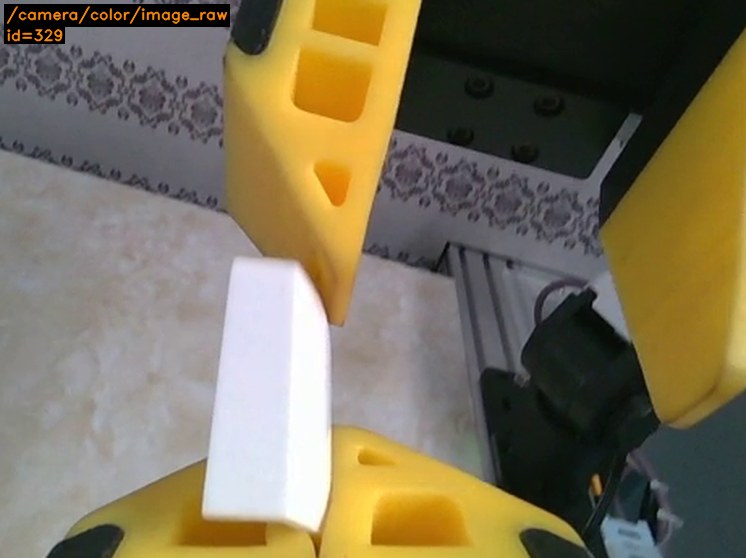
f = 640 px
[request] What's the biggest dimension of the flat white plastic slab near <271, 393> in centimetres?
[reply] 3.0 cm
